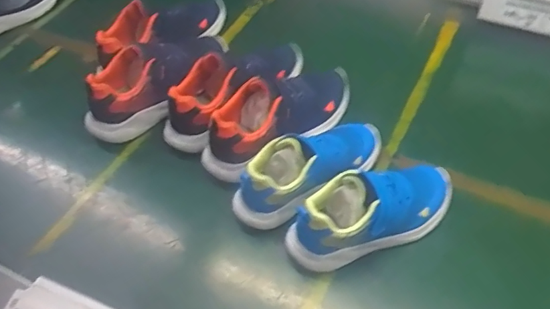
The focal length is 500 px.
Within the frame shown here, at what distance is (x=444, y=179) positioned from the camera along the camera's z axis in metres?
0.648

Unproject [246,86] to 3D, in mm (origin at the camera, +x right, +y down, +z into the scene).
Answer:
(-39, -92, 676)

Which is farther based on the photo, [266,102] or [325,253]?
[266,102]

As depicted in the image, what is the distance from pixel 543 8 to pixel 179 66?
59.3cm

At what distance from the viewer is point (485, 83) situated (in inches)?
37.25

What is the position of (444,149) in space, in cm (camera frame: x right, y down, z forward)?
(34.2, -1.1, 100.7)

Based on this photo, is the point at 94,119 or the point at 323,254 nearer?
the point at 323,254

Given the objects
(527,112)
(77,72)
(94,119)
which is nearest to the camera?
(94,119)

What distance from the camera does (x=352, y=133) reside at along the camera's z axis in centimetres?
69.6

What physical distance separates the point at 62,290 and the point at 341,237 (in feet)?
1.067

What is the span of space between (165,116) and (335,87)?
0.870 feet

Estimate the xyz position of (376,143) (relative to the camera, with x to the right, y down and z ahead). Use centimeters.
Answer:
(14.2, -1.5, 69.5)

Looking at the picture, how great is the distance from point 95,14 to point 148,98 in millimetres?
400

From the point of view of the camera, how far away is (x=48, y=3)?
96.2 centimetres

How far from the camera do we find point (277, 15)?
937mm

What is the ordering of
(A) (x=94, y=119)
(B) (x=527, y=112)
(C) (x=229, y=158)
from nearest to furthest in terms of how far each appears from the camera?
(C) (x=229, y=158), (A) (x=94, y=119), (B) (x=527, y=112)

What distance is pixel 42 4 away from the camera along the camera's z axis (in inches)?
37.48

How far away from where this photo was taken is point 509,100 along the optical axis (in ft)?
3.114

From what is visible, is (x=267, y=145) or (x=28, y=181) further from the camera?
(x=28, y=181)

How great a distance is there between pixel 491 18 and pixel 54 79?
74.9 cm

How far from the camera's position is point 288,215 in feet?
2.104

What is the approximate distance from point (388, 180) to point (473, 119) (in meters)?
0.459

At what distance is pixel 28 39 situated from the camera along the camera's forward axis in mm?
914
